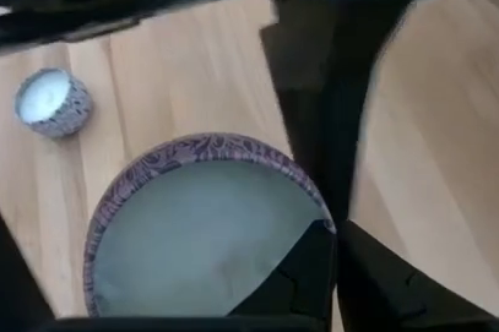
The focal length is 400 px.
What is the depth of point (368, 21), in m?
0.089
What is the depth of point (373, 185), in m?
0.301
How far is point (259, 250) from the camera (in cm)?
10.4
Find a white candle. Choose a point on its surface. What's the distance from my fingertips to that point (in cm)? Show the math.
Where the fingertips would meet: at (329, 236), depth ≈ 10.9 cm
White candle: at (45, 93), depth ≈ 35.4 cm
Ahead = object depth − fingertip depth = 35.4 − 10.9 = 24.5 cm
Right of the fingertips ≈ -23.1 cm
Down from the fingertips ≈ -8.7 cm
Straight-line distance = √(ahead² + right² + down²) = √(24.5² + (-23.1)² + (-8.7)²) = 34.8 cm
